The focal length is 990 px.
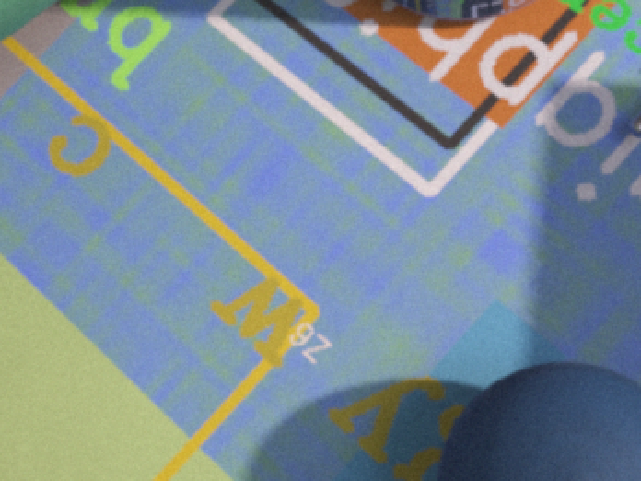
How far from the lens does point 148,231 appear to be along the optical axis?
8.28 inches

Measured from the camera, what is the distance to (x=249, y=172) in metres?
0.21

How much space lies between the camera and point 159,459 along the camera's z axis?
19.5cm

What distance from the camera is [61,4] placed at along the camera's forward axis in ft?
0.76

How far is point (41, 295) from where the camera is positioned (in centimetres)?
21.0

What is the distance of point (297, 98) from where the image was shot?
0.21 m

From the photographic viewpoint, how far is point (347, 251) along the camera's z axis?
20.2 centimetres

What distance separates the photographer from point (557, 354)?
0.621 ft

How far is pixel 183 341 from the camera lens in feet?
0.66
